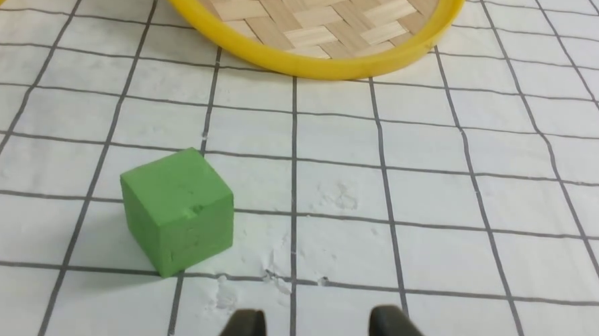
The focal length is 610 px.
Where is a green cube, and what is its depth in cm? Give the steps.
Location: (179, 200)
Opposite edges: (156, 161), (204, 259)
Span in pixels = √((204 - 156)² + (259 - 161)²) = 109 px
Physical span ≈ 4.6 cm
Distance from the camera = focal length × physical span / span in pixels = 610 × 4.6 / 109 = 25.7 cm
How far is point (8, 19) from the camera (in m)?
0.381
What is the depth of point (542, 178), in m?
0.327
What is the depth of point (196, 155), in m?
0.258
